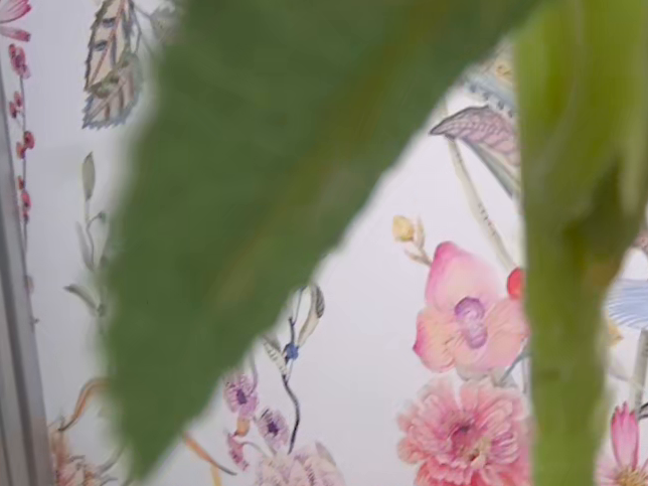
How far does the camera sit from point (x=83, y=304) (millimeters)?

The depth is 721 mm.

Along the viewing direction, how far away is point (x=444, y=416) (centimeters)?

Close to 45.9 cm.

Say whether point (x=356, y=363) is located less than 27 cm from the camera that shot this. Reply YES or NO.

NO

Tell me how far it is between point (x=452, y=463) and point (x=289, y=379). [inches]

Approximately 6.0 in.

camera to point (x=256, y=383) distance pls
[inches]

Point (x=256, y=383) sits about 22.9 in away.

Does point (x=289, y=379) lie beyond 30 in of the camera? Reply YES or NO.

NO

